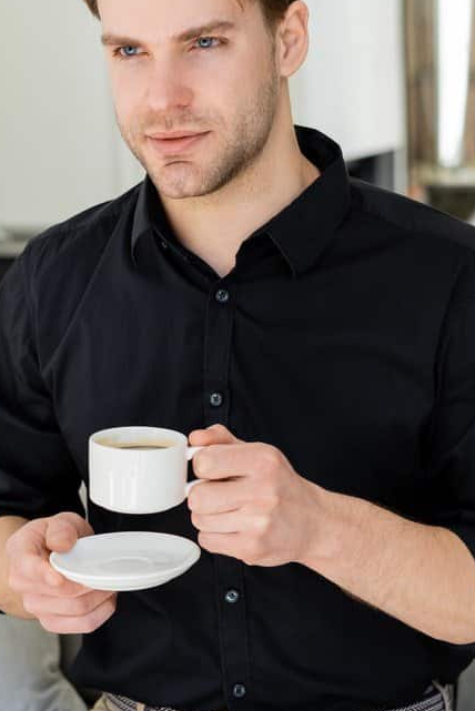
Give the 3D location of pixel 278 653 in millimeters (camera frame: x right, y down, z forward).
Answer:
(42, 309, 1526)

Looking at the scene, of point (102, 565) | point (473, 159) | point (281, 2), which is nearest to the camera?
point (102, 565)

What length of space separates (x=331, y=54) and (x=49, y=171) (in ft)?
2.10

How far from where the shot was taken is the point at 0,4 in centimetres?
305

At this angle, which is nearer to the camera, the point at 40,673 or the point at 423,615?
the point at 423,615

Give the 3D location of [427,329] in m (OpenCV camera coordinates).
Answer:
(0.20, -0.03, 1.53)

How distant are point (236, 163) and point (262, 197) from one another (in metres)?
0.08

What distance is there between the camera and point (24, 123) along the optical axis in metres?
3.09

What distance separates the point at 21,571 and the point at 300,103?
1702 mm

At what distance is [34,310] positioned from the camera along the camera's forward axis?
5.55ft

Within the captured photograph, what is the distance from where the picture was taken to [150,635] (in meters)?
1.58

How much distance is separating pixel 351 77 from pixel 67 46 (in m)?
0.60

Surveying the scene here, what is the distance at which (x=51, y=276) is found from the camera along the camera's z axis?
1690mm

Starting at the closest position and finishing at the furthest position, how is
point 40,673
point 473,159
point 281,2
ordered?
point 281,2, point 40,673, point 473,159

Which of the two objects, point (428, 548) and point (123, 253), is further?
point (123, 253)

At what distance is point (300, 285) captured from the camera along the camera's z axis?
5.13 ft

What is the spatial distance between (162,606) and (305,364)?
0.30 meters

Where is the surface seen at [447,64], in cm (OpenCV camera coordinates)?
(40, -55, 281)

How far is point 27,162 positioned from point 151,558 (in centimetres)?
188

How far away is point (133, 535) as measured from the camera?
4.63ft

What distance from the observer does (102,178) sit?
3070 millimetres

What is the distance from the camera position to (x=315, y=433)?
155cm
